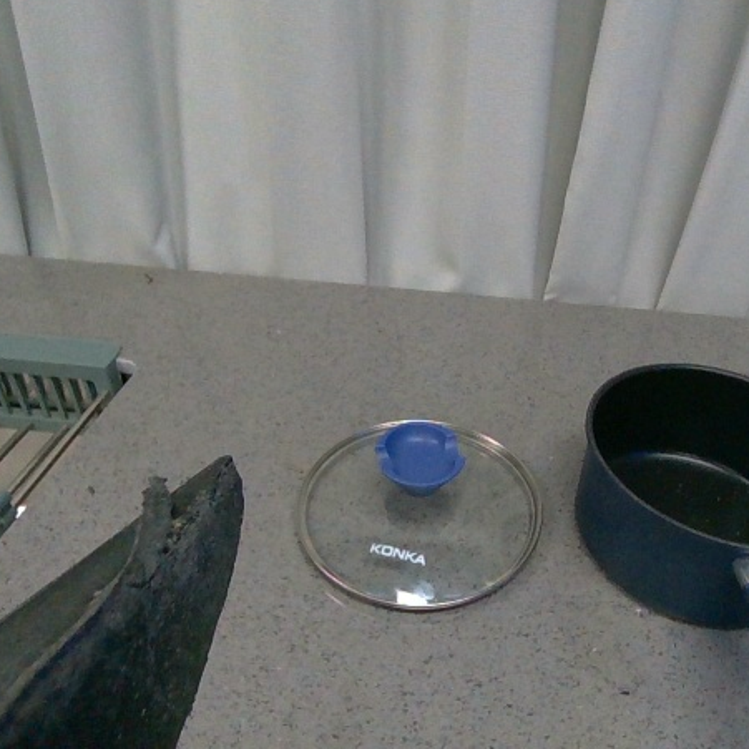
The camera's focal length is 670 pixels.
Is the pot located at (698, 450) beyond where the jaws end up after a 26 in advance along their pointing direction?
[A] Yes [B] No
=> B
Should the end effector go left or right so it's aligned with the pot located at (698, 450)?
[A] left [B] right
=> B
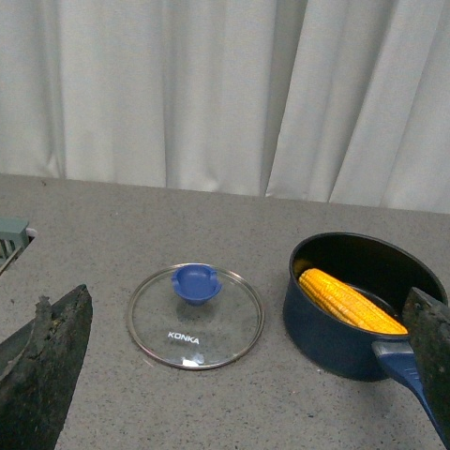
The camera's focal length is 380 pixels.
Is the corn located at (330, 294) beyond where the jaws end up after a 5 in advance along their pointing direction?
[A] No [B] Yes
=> B
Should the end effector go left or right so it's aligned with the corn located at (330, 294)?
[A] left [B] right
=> B
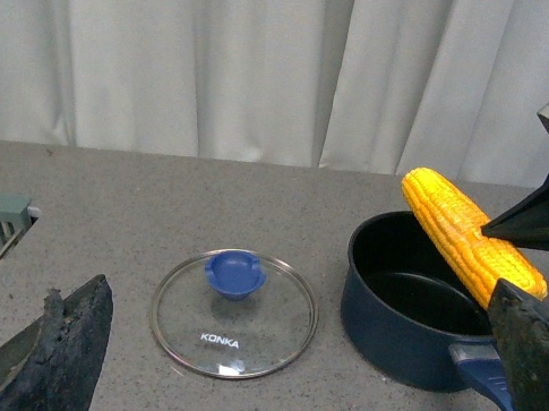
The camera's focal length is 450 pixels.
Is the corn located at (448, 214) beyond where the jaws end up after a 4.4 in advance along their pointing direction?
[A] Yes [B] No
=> A
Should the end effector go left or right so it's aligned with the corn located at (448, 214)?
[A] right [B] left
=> A
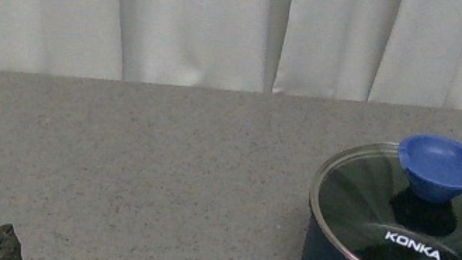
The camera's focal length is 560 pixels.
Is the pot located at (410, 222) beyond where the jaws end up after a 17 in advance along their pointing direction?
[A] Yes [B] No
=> B
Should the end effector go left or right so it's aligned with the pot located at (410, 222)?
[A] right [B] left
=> A
